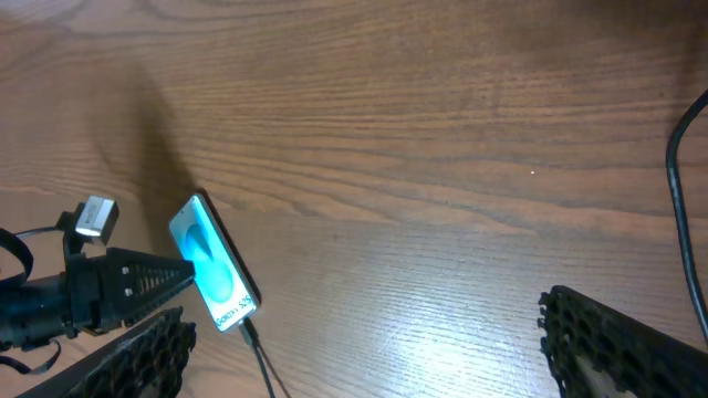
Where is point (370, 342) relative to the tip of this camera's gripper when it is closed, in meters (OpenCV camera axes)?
(0.017, 0.093, 0.220)

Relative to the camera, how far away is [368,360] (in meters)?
0.316

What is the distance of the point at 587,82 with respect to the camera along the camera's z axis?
0.234 m

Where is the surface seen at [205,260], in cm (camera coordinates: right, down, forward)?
(-16.0, 7.0, 39.4)

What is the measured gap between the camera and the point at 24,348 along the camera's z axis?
310mm

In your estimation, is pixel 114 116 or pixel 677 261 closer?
pixel 677 261

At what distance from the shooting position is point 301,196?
13.48 inches

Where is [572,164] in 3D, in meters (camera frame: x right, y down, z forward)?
(0.149, -0.022, 0.240)

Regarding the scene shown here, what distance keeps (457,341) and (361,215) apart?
12.7cm

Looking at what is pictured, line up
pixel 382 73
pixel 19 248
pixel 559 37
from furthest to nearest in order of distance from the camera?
pixel 19 248 > pixel 382 73 > pixel 559 37

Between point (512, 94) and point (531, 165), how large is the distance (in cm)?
5.2

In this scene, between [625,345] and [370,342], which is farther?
[370,342]

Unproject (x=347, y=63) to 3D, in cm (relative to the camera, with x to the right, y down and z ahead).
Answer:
(-0.2, -11.7, 31.4)

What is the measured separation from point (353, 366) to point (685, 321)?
24.0cm

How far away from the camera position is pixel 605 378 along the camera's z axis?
6.7 cm

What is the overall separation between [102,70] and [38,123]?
0.195 meters

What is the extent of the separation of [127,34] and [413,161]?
0.419 meters

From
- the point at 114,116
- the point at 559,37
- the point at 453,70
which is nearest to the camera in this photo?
the point at 559,37

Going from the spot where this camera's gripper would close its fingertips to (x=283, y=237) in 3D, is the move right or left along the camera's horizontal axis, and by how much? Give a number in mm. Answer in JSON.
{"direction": "left", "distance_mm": 66}

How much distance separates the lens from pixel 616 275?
9.07 inches

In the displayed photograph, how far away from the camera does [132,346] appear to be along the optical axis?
7.6 centimetres

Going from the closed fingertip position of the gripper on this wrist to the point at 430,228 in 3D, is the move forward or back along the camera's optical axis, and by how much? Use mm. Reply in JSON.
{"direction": "forward", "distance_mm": 191}

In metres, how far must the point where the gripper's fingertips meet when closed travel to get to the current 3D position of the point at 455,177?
0.204

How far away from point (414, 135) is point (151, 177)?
34.1 cm

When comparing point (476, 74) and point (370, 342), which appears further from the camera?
point (370, 342)

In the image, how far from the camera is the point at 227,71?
1.249 ft

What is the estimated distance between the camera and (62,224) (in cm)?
35.8
